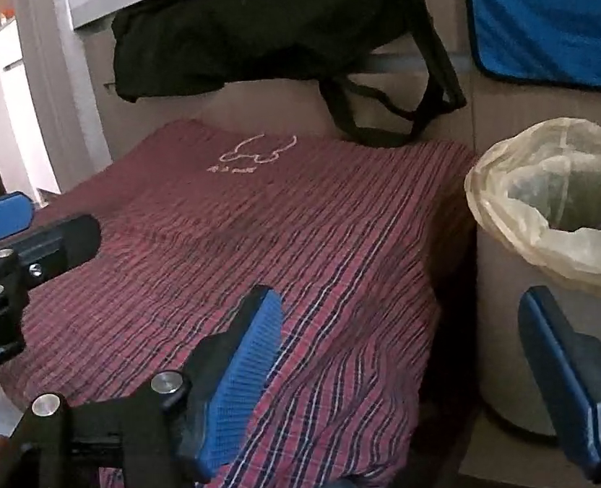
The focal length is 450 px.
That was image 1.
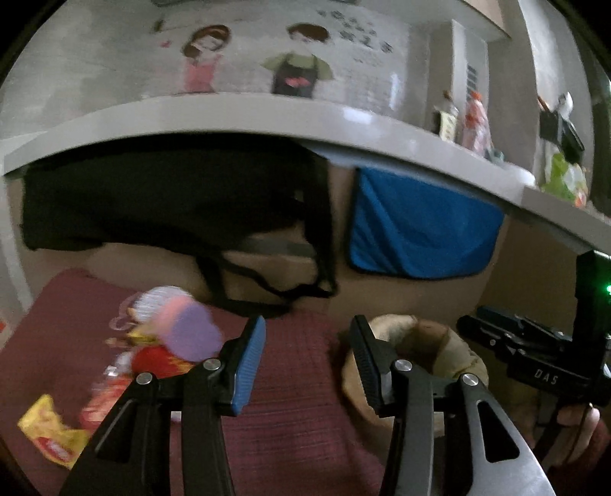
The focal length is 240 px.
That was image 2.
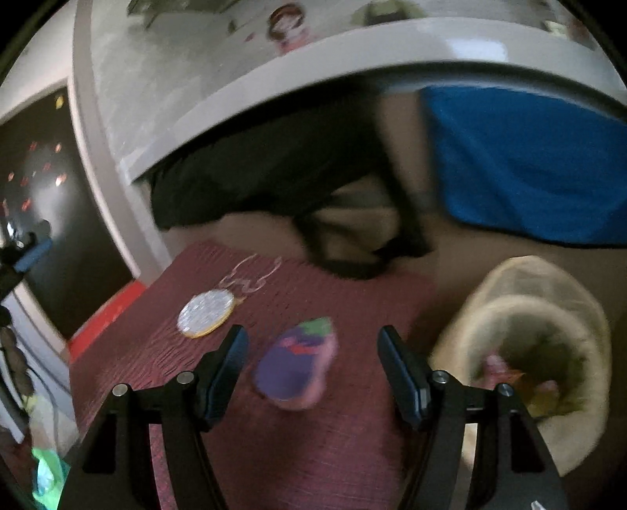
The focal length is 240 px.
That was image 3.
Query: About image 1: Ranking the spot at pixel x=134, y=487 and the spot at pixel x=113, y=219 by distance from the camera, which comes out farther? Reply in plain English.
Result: The spot at pixel x=113, y=219, I'd say.
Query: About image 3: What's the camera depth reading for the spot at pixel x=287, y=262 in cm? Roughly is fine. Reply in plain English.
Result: Approximately 45 cm.
